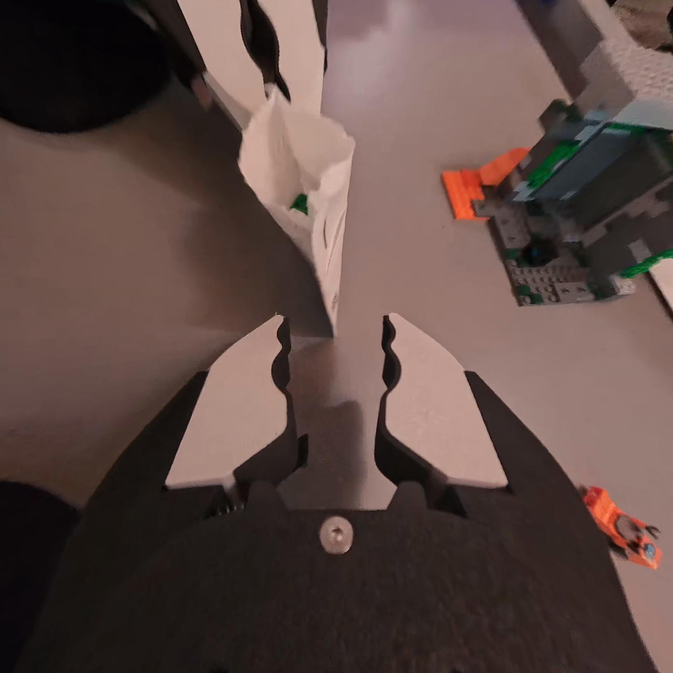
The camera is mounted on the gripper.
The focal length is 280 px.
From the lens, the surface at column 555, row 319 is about 8.7 inches away.
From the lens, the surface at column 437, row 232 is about 8.9 inches away.
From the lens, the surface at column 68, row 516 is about 4.8 inches away.
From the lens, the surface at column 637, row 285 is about 9.9 inches away.
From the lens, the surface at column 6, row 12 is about 7.3 inches away.
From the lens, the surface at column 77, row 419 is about 5.4 inches away.
